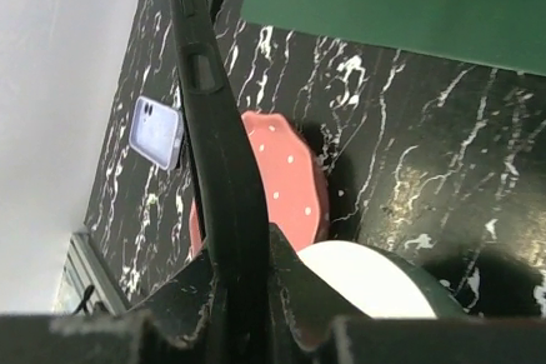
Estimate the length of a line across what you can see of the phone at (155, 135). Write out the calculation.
Actual span ≈ 7.8 cm
Opposite edges: (151, 160), (161, 104)
Span in pixels = √((161 - 151)² + (160 - 104)²) = 57 px
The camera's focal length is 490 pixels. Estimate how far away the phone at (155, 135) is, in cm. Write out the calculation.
Depth = focal length · actual span / span in pixels = 490 · 7.8 / 57 = 67.1 cm
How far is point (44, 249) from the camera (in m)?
0.91
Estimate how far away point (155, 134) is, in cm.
66.5
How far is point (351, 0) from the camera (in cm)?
39.7
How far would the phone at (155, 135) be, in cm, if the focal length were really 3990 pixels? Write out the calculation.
Depth = focal length · actual span / span in pixels = 3990 · 7.8 / 57 = 546.0 cm
